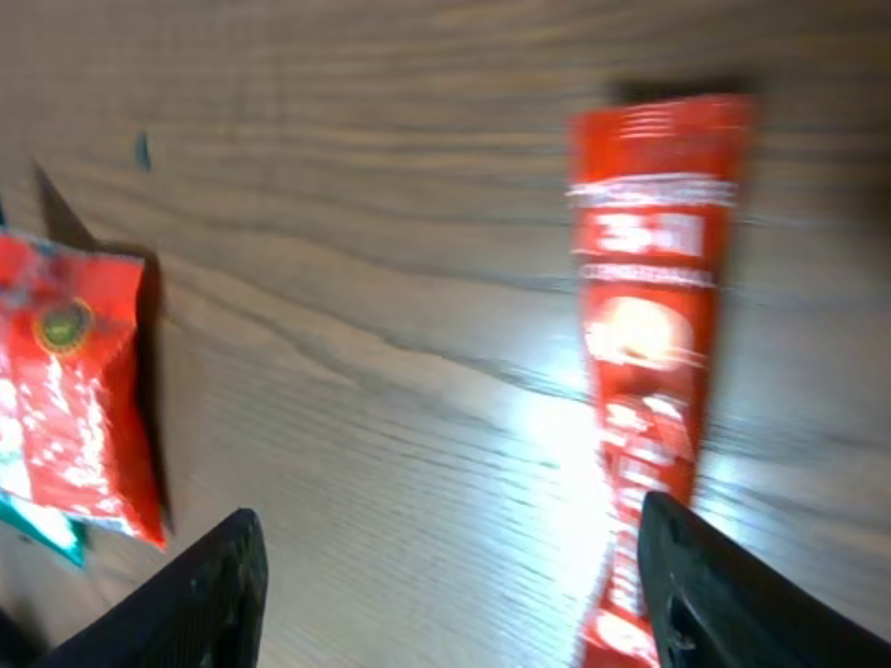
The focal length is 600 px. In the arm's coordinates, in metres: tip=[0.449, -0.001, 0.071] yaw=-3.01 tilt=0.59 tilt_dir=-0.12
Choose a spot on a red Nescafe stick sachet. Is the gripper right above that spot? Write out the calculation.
Red Nescafe stick sachet: at (658, 151)
Where the gripper would land: (591, 404)
Offset right in the image ≈ 0.011 m
Offset up in the image ≈ 0.060 m
Image right, in the arm's axes = (cos(yaw), sin(yaw)) = (cos(-3.01), sin(-3.01)) = (-0.991, -0.131)
Image up, in the arm's axes = (-sin(yaw), cos(yaw)) = (0.131, -0.991)
Move = offset right × image right + offset up × image up = 0.011 × (-0.991, -0.131) + 0.060 × (0.131, -0.991) = (-0.003, -0.061) m
Target = tip + move = (0.449, -0.001) + (-0.003, -0.061) = (0.446, -0.062) m
Distance to move = √((-0.003)² + (-0.061)²) = 0.061 m
Lined up (within 0.02 m)? 0.061 ≥ 0.02, so no
